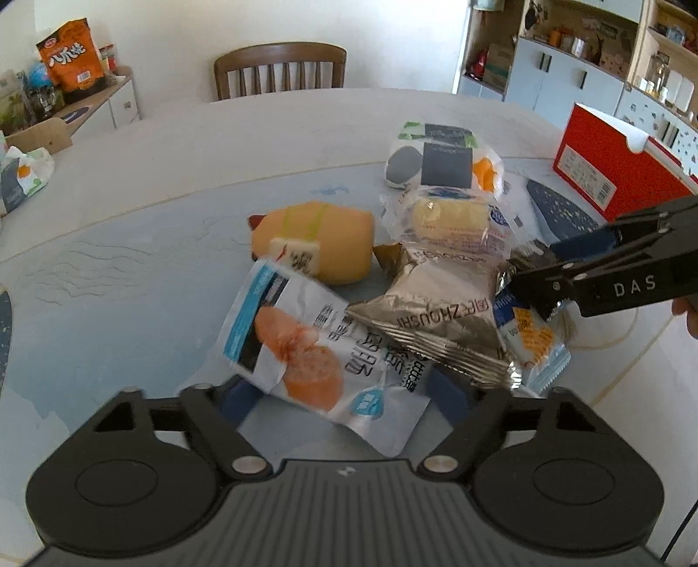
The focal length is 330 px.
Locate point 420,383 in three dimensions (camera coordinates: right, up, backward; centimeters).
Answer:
(3.5, -4.4, -14.7)

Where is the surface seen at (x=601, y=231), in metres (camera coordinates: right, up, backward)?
(0.179, 0.042, -0.173)

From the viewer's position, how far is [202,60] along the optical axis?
0.81 metres

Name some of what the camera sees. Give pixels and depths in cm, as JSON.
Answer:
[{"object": "round table", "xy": [175, 175], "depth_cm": 29.2}, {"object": "stiff red cardboard box", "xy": [611, 175], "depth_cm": 27.7}, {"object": "glossy white packet", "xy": [314, 349], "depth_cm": 14.9}, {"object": "crinkled silver foil bag", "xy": [436, 314], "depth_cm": 14.8}, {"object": "wooden slat-backed chair", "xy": [281, 53], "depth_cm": 85.8}]

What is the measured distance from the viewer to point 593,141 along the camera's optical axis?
0.943 feet

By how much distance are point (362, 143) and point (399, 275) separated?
9.70 inches

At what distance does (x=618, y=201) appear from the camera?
278mm

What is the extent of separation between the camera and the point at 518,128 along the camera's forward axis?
18.77 inches

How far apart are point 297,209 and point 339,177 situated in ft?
0.42

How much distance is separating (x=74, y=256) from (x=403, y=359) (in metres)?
0.28

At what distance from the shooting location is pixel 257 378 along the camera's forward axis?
0.14 m

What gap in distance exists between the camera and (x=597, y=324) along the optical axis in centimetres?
19.5

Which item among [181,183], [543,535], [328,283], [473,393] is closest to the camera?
[543,535]

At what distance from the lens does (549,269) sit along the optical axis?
0.521 feet

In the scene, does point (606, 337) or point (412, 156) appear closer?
point (606, 337)

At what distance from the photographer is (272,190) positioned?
0.27 meters

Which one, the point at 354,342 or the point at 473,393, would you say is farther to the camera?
the point at 354,342

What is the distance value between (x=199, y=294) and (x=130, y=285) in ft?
0.19
